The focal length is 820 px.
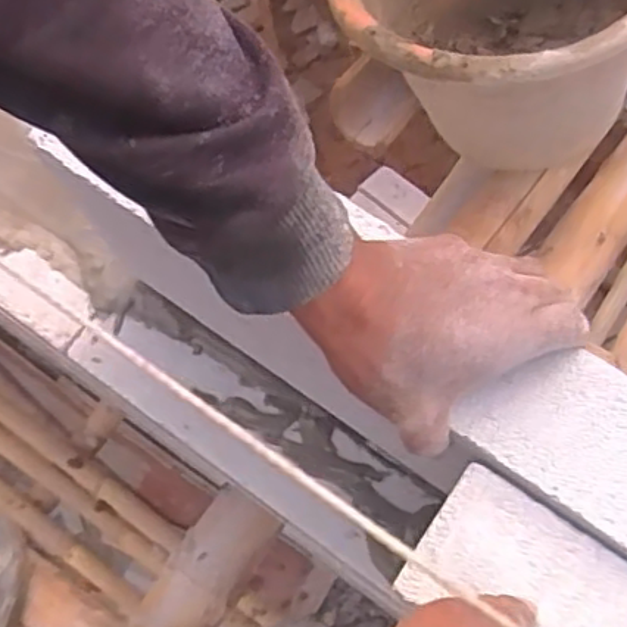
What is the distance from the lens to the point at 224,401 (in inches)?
25.14

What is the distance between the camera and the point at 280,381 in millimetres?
624

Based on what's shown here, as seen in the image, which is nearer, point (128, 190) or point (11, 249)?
point (128, 190)

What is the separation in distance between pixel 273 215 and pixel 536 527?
199 millimetres

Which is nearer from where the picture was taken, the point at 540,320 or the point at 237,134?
the point at 237,134

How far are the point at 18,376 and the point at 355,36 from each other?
2.163 metres

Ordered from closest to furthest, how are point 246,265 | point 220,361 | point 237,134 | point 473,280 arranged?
point 237,134
point 246,265
point 473,280
point 220,361

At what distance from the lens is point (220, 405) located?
638mm

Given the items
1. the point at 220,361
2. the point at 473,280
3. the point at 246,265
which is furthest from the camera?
the point at 220,361

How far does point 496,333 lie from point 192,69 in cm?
17.2

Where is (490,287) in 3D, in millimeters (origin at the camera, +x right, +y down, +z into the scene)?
(81, -12, 369)

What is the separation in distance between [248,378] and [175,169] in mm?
353

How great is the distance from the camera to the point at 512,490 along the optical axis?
39.4 cm

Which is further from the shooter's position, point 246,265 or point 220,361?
point 220,361

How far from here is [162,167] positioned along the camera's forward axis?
296 mm

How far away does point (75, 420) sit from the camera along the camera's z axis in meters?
2.409

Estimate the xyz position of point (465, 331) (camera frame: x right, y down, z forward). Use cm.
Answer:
(6.7, 0.8, 35.9)

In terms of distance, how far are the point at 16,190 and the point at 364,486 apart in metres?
0.383

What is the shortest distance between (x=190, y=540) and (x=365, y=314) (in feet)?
1.527

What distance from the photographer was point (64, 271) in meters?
0.687

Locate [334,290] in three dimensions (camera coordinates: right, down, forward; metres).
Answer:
(0.009, -0.010, 0.352)

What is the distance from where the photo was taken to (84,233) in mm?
689

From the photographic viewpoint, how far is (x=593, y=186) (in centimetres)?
65.0
